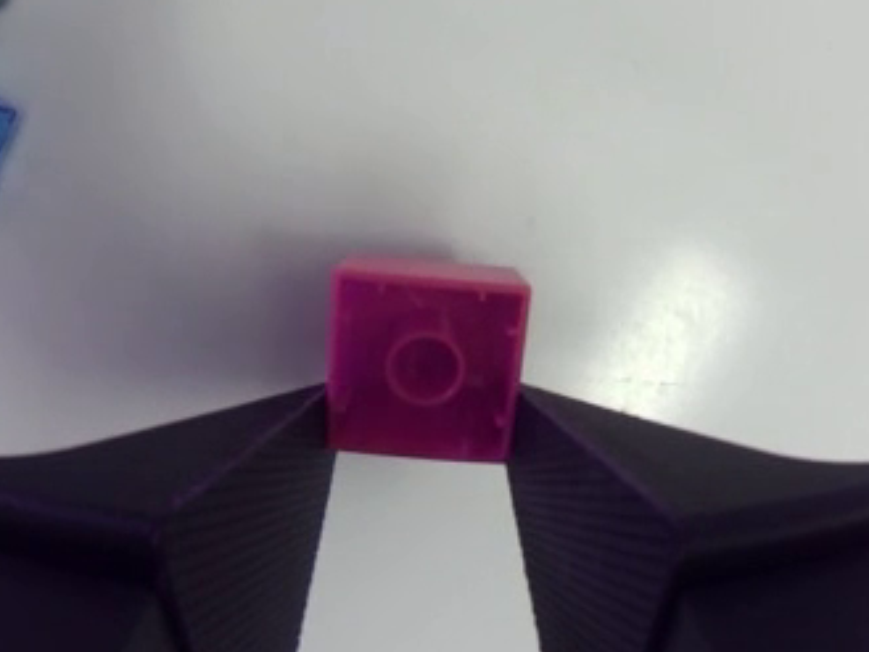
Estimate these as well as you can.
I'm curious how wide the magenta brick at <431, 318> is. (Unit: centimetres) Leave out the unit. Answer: 3.0
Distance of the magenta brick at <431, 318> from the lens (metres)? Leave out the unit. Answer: 0.091
